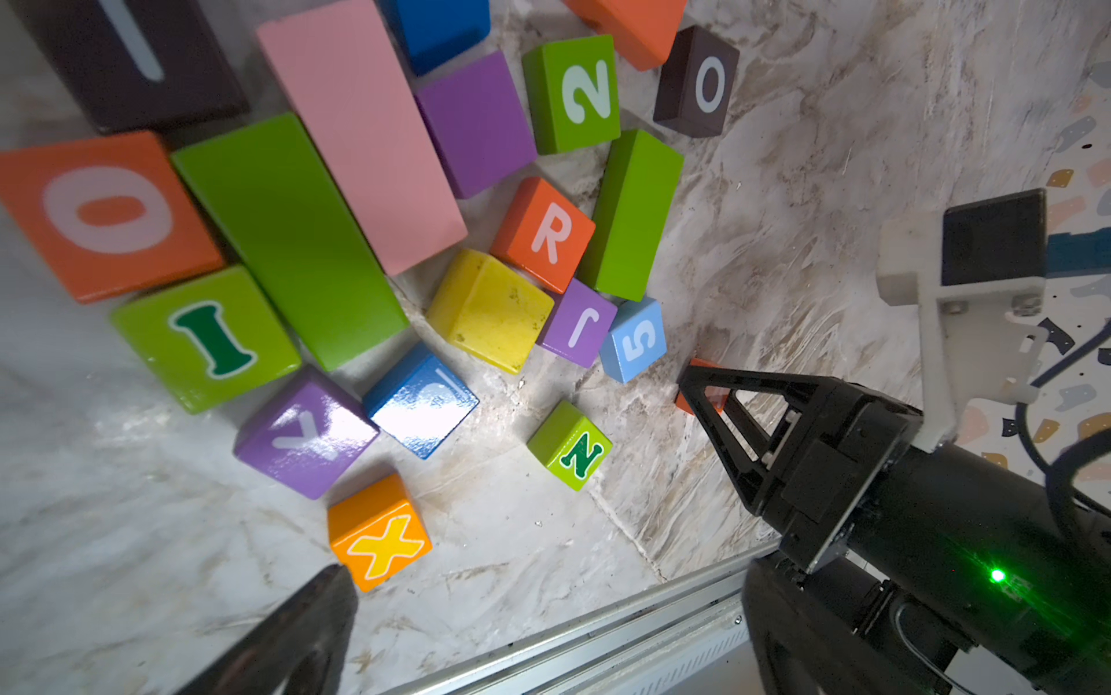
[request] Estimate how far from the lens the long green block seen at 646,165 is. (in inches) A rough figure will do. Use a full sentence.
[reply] In camera coordinates, the long green block seen at 646,165 has a depth of 6 inches.
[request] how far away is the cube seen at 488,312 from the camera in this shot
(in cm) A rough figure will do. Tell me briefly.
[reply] The cube seen at 488,312 sits 12 centimetres from the camera.
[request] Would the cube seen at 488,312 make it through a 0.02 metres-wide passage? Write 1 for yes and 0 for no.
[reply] 0
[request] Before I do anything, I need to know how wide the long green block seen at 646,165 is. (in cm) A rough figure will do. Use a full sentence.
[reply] The physical width of the long green block seen at 646,165 comes out to 3 centimetres.
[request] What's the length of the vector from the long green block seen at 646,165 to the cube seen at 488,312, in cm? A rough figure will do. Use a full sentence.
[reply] Measured in 3D, the distance from the long green block seen at 646,165 to the cube seen at 488,312 is 9 centimetres.
